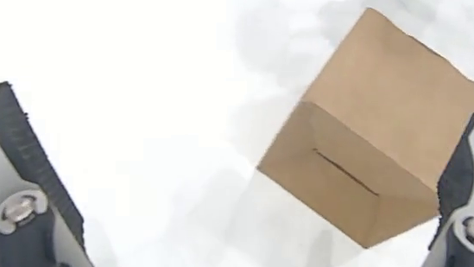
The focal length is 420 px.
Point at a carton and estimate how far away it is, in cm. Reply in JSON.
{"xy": [376, 128], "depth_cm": 18.1}
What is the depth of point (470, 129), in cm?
10.9
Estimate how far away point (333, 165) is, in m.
0.21
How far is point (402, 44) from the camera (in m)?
0.21
